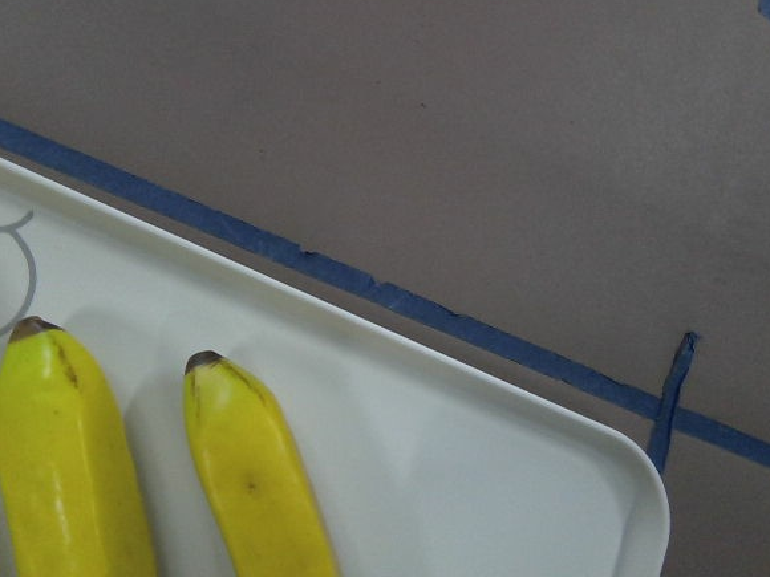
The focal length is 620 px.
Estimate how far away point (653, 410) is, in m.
0.26
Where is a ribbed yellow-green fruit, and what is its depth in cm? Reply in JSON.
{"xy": [255, 480], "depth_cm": 19.2}
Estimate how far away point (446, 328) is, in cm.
24.4
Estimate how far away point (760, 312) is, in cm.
27.3
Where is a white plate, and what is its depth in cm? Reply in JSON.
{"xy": [446, 471], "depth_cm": 23.1}
